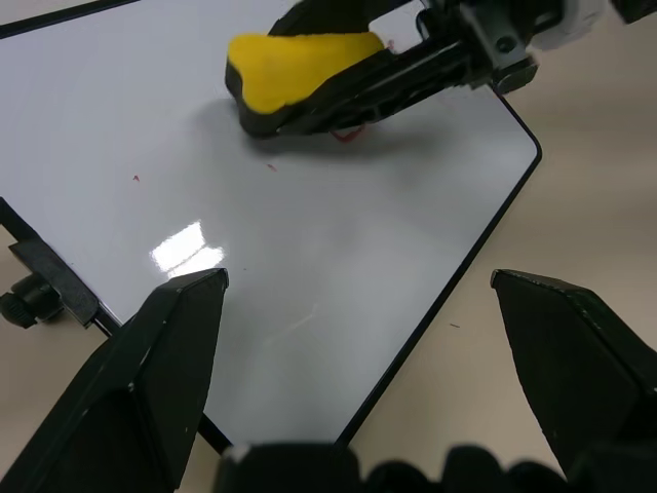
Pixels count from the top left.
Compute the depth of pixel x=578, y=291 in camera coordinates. 8 centimeters
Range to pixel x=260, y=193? 16 centimeters
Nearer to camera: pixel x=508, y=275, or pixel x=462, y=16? Pixel x=508, y=275
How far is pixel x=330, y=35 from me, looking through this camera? 16 centimeters
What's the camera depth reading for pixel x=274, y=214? 16 centimeters
